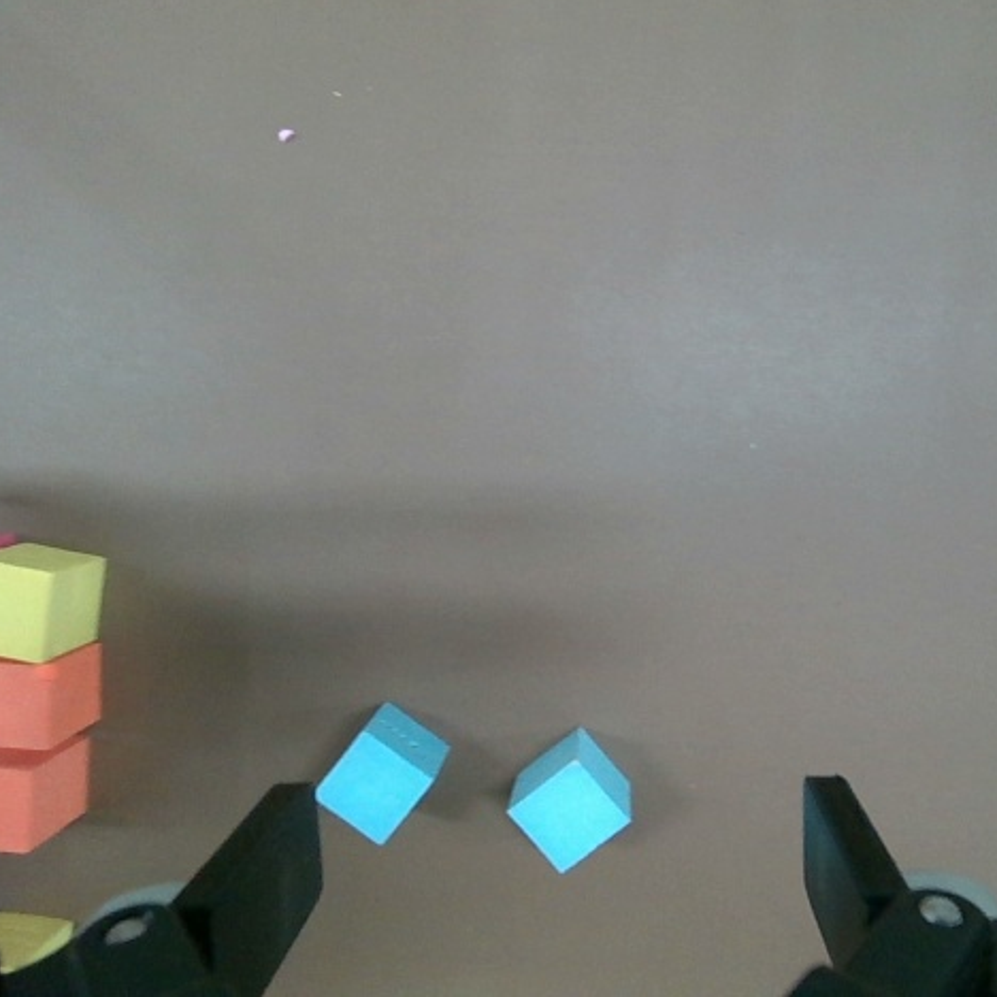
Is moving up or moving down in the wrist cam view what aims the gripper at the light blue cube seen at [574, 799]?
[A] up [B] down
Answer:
[B] down
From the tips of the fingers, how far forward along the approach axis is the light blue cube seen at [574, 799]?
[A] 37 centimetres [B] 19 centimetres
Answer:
[A] 37 centimetres
